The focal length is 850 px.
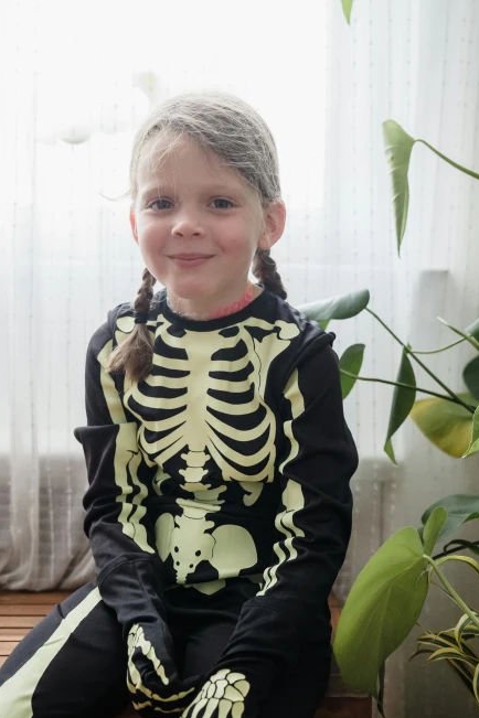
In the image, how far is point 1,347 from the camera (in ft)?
4.93

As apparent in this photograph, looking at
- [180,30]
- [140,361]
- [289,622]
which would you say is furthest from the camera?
[180,30]

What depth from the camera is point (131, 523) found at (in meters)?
1.20

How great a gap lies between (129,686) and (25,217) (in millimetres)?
792

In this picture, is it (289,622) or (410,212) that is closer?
(289,622)

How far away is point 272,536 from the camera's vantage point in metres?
1.21

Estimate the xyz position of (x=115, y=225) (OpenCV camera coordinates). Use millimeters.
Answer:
(-214, -230, 1460)

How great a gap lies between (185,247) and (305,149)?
0.44 meters

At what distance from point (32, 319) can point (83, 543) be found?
41 centimetres

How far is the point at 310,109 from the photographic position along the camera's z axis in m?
1.46

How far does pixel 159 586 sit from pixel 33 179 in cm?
71

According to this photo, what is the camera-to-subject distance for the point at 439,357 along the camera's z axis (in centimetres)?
151

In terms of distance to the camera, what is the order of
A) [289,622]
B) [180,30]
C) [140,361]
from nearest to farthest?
[289,622] < [140,361] < [180,30]

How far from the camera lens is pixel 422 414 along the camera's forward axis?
4.64 ft

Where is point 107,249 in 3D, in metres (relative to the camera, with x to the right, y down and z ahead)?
(-0.23, -0.19, 1.46)

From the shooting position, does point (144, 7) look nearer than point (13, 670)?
No

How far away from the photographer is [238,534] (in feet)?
3.87

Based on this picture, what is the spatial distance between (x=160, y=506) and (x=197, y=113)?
555 mm

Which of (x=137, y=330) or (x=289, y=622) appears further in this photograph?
(x=137, y=330)

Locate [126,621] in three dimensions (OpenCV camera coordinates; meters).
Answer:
(-0.14, 0.33, 1.06)

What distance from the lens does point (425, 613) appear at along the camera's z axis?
155 cm

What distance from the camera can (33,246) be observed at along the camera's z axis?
1.44 m

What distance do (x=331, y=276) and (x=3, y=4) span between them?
2.36 ft
